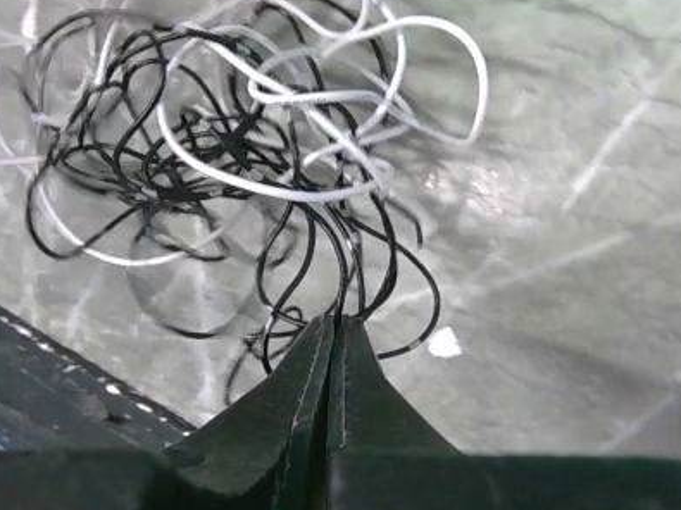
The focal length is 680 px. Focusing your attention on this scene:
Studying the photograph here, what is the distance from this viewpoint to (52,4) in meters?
0.229

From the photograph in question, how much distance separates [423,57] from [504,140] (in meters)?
0.029

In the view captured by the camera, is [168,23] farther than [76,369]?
No

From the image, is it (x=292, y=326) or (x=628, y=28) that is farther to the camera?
(x=292, y=326)

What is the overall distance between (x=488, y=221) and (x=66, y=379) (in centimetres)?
18.8

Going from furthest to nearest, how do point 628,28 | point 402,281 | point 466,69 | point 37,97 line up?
1. point 37,97
2. point 402,281
3. point 466,69
4. point 628,28

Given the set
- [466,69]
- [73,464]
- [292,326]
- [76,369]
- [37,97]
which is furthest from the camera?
[76,369]

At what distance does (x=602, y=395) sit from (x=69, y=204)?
190mm

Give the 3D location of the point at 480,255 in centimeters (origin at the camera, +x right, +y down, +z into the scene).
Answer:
(3.6, 0.0, 17.5)

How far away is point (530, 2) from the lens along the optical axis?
0.504 feet

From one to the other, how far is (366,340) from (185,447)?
0.053m

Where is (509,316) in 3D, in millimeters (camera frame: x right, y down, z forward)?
(44, 16, 175)

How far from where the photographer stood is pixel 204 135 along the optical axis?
0.205 meters

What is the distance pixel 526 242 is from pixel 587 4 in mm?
57

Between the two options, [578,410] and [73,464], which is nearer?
[73,464]

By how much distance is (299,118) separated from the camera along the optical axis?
0.189 meters

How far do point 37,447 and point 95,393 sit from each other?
54 mm

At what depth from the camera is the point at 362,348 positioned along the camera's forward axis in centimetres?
12.1

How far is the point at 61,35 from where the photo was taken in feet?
0.756

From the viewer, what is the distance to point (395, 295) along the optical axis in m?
0.190

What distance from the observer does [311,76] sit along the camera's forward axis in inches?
7.31

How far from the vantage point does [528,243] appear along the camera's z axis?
16.8 cm

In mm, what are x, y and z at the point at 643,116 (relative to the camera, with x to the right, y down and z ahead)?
(67, -31, 147)
